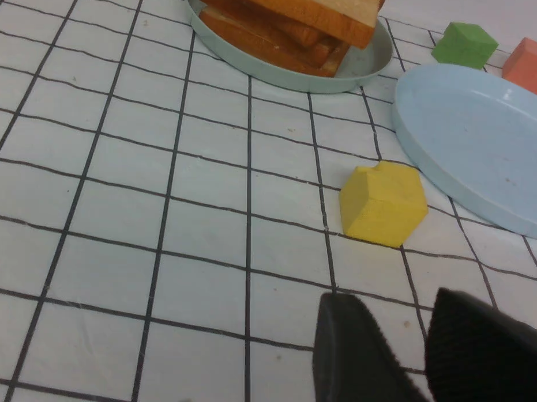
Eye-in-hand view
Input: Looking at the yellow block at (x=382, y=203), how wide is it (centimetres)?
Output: 5.4 cm.
